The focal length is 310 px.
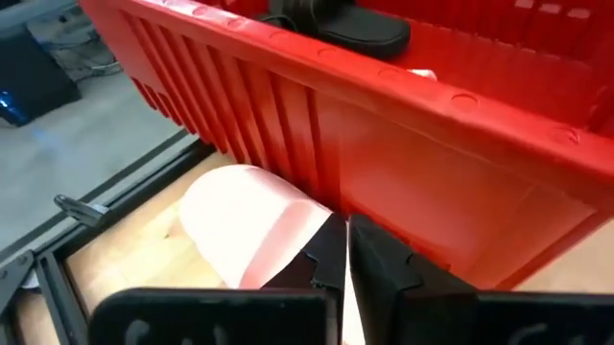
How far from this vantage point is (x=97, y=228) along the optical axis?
0.353 m

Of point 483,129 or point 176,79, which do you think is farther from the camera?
point 176,79

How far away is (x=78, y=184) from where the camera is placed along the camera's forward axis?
5.612 feet

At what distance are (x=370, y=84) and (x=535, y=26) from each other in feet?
1.475

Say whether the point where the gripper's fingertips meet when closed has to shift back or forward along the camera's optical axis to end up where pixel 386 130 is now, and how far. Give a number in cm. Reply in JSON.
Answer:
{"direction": "forward", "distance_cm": 5.1}

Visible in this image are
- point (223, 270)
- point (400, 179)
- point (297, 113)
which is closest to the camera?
point (400, 179)

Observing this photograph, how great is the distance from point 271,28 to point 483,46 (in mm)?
432

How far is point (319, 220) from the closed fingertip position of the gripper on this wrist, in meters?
0.161

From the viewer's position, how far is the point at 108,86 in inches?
93.63

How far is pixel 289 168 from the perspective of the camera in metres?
0.281

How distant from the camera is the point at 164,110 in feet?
1.405

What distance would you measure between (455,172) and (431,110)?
0.046m

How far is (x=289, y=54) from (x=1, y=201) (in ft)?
7.607

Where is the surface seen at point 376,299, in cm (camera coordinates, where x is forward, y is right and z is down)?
(6.3, 1.4, 2.5)

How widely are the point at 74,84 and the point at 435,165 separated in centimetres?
294.3

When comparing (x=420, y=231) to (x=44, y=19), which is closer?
(x=420, y=231)

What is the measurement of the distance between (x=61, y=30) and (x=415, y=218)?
126.97 inches

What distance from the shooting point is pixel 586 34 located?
39.8cm

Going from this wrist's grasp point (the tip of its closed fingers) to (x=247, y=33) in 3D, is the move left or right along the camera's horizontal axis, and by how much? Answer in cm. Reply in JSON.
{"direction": "left", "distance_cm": 4.3}

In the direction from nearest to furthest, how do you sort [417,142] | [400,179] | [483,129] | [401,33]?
1. [483,129]
2. [417,142]
3. [400,179]
4. [401,33]

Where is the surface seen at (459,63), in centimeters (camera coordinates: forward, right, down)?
(45.1, 21.8, -16.3)

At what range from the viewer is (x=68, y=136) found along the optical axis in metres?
2.028

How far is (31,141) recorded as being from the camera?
204.5 centimetres

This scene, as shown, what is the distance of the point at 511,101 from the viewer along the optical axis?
39.1 centimetres

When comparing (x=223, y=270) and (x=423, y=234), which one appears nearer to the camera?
(x=423, y=234)

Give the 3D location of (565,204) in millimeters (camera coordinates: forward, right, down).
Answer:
(116, 97, 11)

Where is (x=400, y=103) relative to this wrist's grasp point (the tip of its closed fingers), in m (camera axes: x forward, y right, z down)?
(0.011, 0.025, -0.047)
